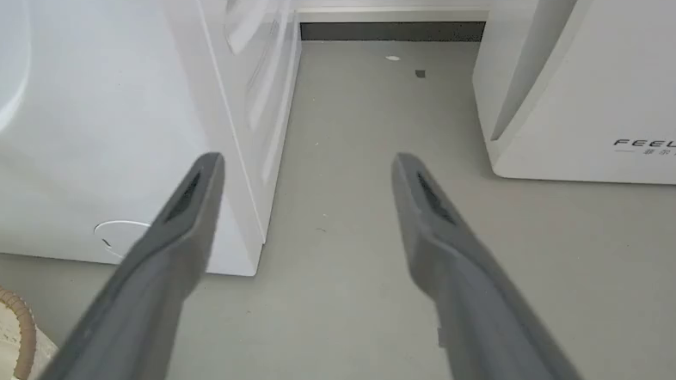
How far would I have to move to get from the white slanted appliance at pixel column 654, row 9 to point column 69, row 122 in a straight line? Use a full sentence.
The white slanted appliance at pixel column 654, row 9 and point column 69, row 122 sit about 49.0 centimeters from each other.
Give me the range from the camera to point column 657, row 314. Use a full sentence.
From where the picture was taken, point column 657, row 314 is about 50.2 centimeters away.
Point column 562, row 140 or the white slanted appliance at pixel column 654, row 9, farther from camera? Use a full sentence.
Looking at point column 562, row 140 and the white slanted appliance at pixel column 654, row 9, the one further back is point column 562, row 140.
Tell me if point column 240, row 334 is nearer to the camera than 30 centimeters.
no
